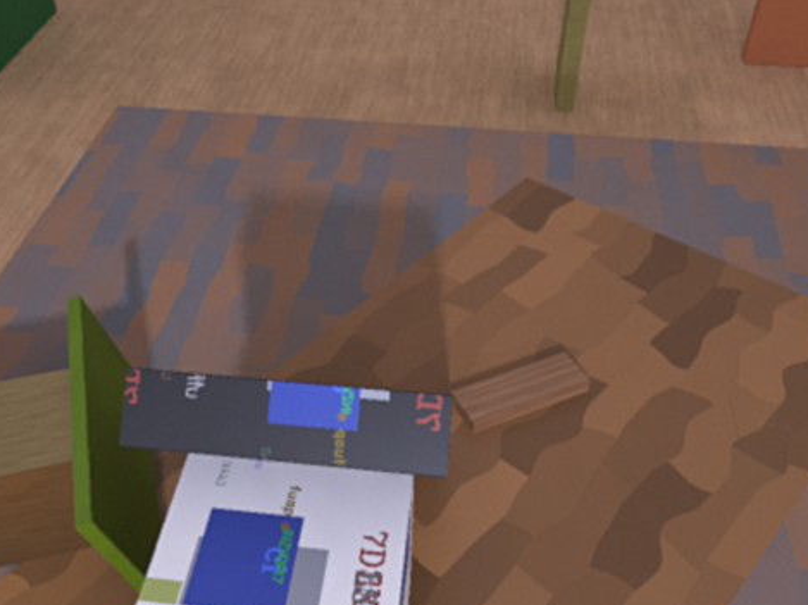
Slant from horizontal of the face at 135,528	75 deg
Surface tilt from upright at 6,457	90 deg
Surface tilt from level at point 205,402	41 deg
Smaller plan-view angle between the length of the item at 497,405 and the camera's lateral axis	26 deg
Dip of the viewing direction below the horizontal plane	41 deg
